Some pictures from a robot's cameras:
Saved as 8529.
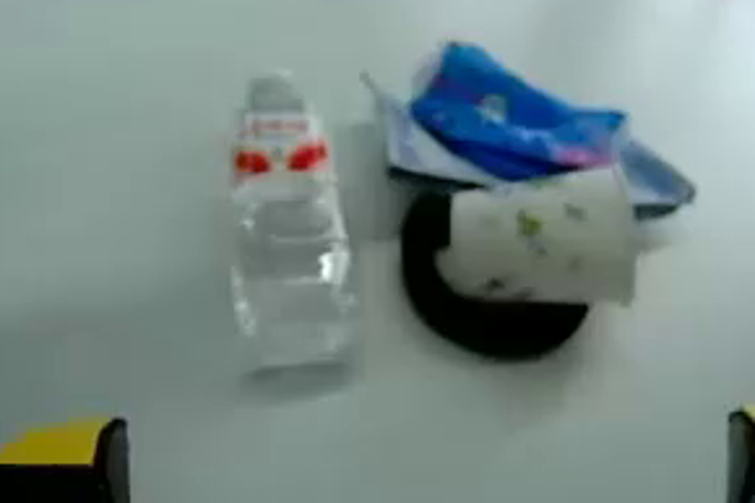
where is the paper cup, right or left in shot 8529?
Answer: Right.
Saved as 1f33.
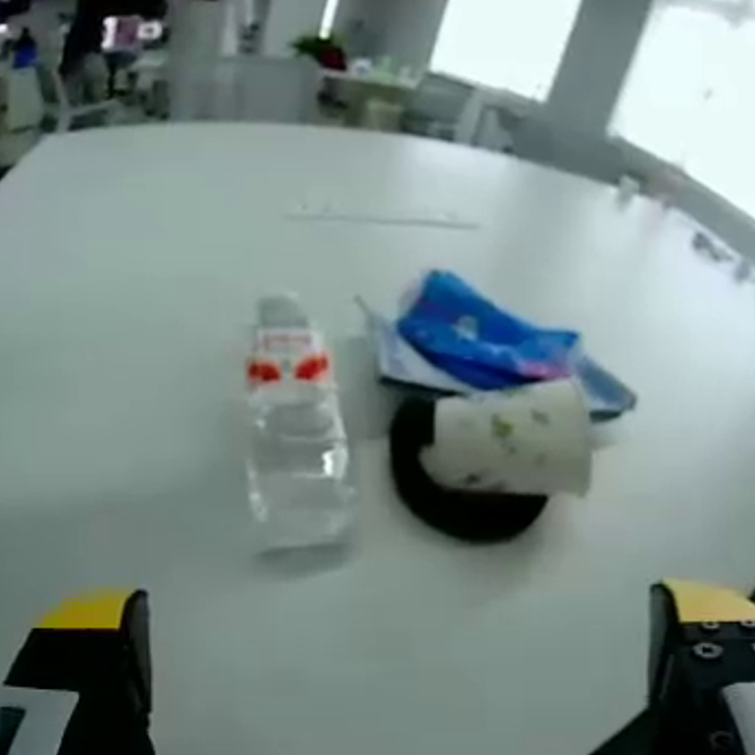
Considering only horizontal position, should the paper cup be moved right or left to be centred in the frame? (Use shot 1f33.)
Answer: Left.
